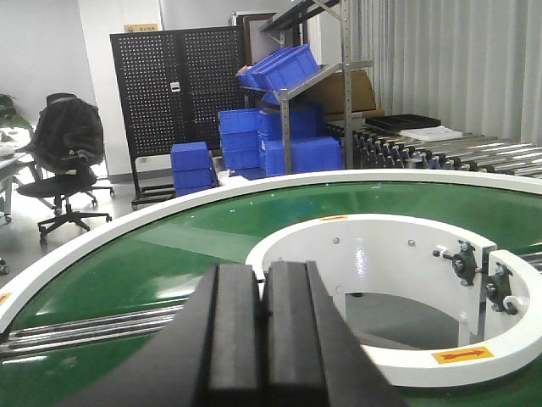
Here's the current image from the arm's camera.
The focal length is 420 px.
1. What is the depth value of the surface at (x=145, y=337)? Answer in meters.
0.78 m or so.
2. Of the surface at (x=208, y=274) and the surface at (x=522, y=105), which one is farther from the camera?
The surface at (x=522, y=105) is more distant.
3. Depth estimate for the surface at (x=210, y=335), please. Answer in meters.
Around 0.09 m.
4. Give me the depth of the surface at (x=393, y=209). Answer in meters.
I'd estimate 1.34 m.
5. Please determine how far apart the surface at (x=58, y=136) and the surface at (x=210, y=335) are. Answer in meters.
Best guess: 3.97 m.
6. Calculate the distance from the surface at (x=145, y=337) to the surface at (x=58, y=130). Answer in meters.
3.34 m or so.
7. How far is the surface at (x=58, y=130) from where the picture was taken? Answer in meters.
Its depth is about 3.64 m.
